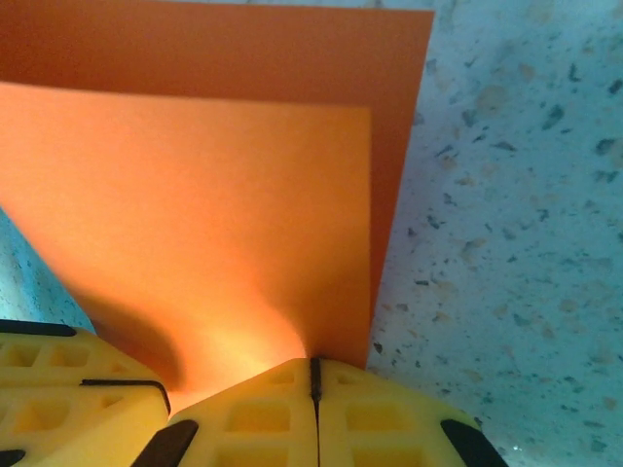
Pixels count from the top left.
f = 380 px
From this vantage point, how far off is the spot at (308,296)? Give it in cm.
8.4 cm
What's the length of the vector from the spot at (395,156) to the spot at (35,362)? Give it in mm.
114 mm
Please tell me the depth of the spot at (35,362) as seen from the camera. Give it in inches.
4.2 in
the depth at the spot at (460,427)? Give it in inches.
2.4 in
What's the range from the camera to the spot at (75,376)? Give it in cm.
10.7 cm
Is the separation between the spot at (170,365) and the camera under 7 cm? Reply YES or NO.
NO
